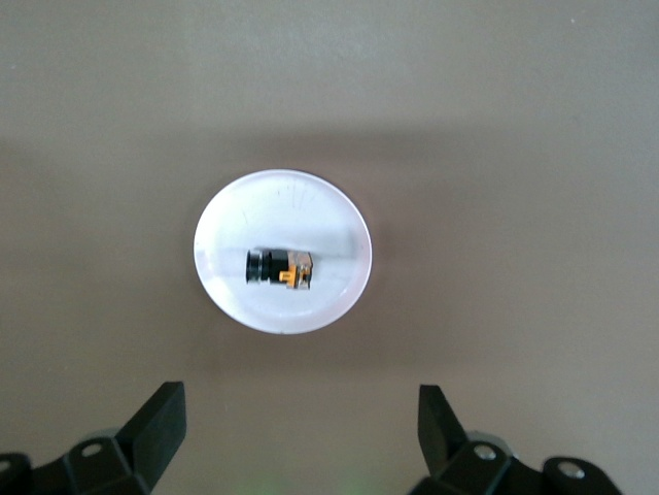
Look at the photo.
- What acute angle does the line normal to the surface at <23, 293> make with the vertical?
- 0 deg
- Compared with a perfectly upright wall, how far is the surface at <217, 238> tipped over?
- 74 deg
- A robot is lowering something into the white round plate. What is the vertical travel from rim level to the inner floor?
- 1.4 cm
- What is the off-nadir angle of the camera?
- 22 deg
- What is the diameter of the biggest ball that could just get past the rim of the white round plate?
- 17.5 cm
